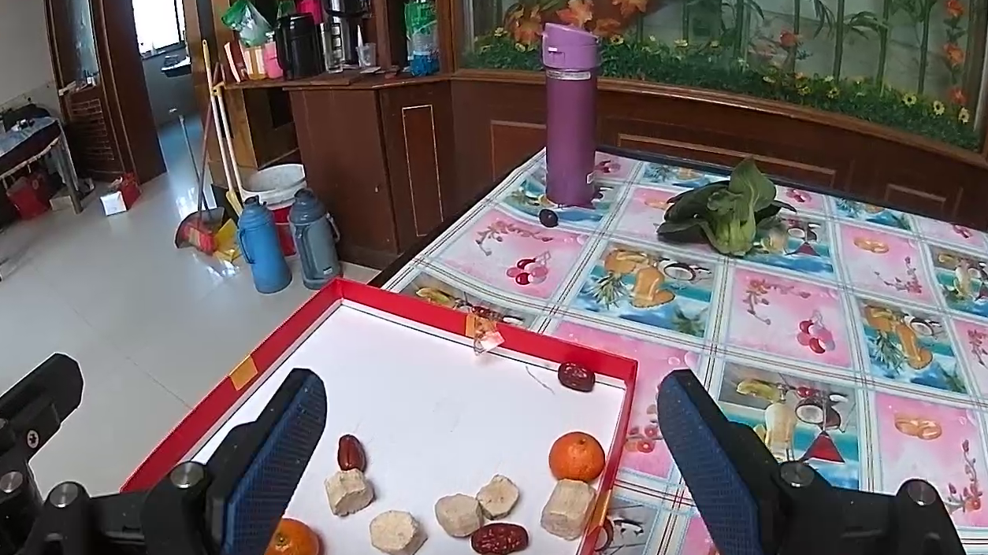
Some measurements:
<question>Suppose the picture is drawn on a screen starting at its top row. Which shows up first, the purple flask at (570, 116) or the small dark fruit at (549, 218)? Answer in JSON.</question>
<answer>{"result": "the purple flask"}</answer>
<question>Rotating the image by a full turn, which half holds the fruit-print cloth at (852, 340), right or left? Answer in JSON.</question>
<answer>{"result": "right"}</answer>
